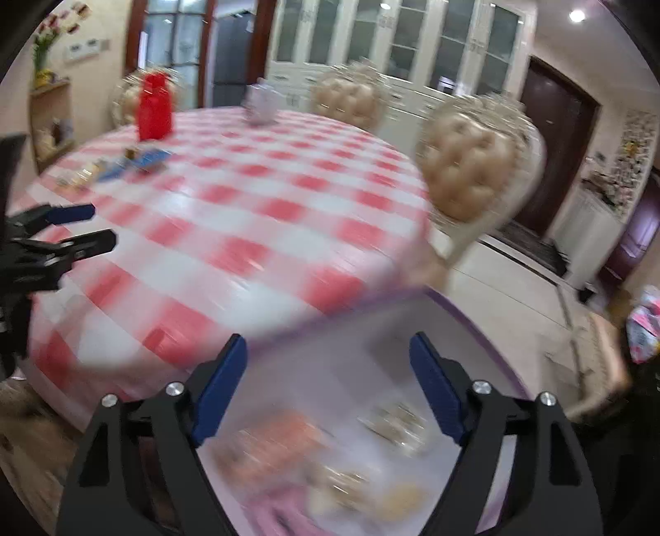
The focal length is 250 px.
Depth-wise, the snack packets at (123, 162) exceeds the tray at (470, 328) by 14 cm.
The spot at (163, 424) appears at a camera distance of 5 cm.
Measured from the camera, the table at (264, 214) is 33 cm away.
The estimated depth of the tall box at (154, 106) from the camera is 51 cm.
